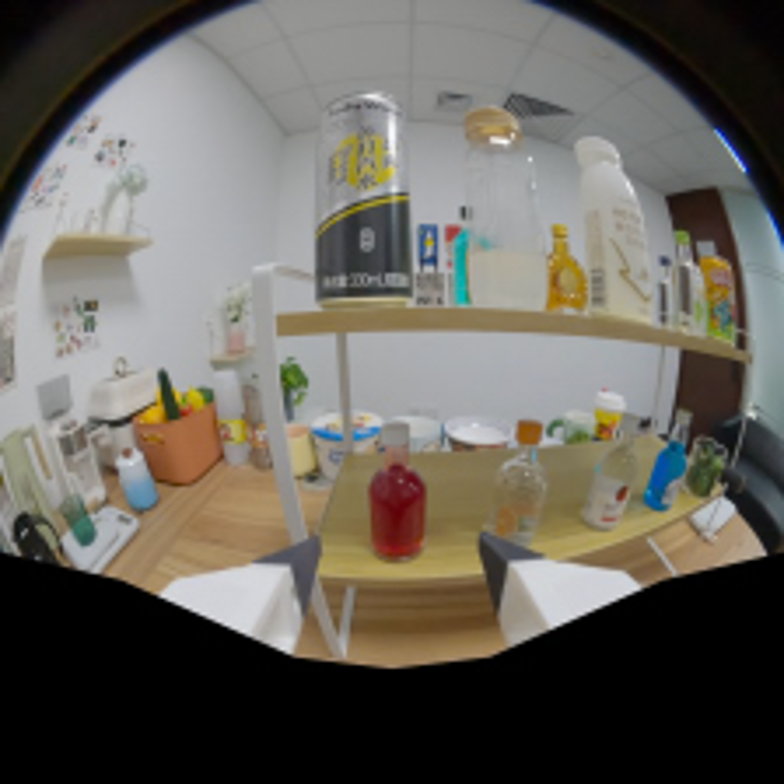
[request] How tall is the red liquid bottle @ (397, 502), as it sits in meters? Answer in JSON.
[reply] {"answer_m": 0.094}
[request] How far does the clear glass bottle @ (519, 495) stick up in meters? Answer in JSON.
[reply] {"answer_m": 0.094}
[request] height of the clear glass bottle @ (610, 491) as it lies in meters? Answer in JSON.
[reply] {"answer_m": 0.093}
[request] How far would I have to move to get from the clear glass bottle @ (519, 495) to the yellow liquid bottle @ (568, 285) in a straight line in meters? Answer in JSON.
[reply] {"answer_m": 0.203}
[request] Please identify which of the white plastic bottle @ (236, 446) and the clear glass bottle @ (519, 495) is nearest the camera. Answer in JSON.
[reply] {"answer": "clear glass bottle"}
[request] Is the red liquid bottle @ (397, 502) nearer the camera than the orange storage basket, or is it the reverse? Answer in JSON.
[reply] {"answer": "red liquid bottle"}
